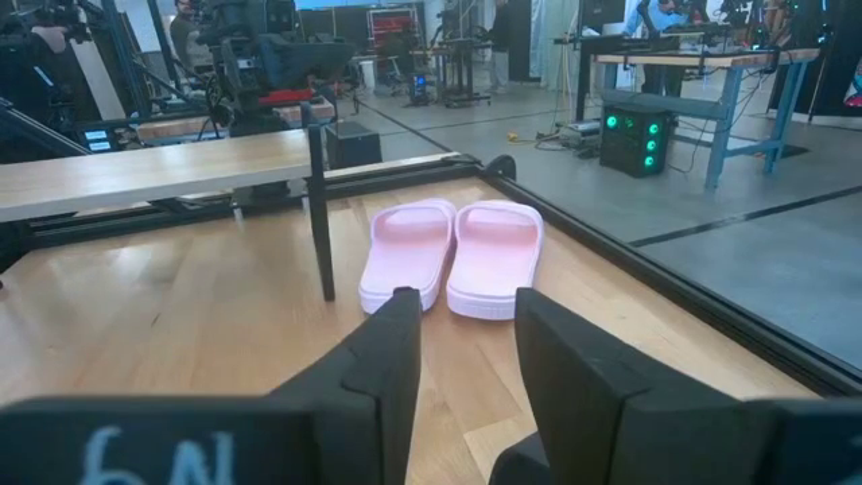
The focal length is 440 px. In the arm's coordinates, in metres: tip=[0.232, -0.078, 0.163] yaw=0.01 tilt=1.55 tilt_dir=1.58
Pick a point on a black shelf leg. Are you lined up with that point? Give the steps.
Black shelf leg: pixel (319, 216)
Going straight down, the gripper lands: below the image
Gap right in the image: about -0.122 m
Gap up in the image: about 0.309 m
Image right, in the arm's axes = (cos(yaw), sin(yaw)) = (cos(0.01), sin(0.01)) = (1.000, 0.010)
Image up, in the arm's axes = (-sin(yaw), cos(yaw)) = (-0.010, 1.000)
Move = gap right * image right + gap up * image up = -0.122 * (1.000, 0.010) + 0.309 * (-0.010, 1.000) = (-0.125, 0.308) m
Goal = tip + move = (0.232, -0.078) + (-0.125, 0.308) = (0.107, 0.230) m
Distance to move = sqrt((-0.125)^2 + 0.308^2) = 0.332 m
Lined up (within 0.02 m)? 0.332 >= 0.02, so no
